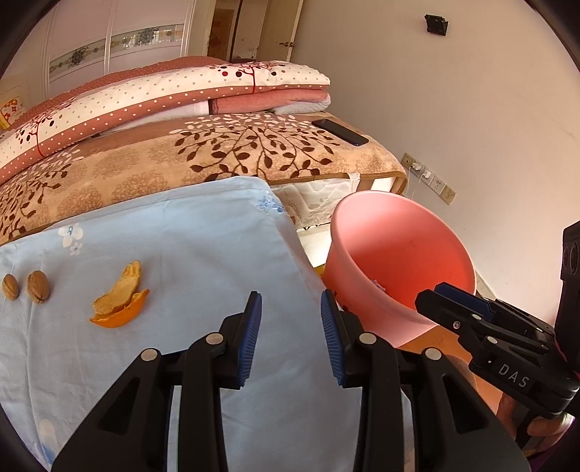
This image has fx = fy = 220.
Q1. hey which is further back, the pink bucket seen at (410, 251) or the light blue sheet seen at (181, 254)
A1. The more distant is the pink bucket.

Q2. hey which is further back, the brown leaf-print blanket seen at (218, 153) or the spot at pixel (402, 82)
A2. The more distant is the spot at pixel (402, 82).

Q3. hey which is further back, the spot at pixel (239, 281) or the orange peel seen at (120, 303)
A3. The more distant is the spot at pixel (239, 281).

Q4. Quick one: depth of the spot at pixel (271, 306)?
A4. It's about 20.1 cm away.

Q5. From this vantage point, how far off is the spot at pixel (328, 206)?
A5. The spot at pixel (328, 206) sits about 54.1 cm away.

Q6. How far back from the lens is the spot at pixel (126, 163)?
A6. 30.6 cm, roughly.

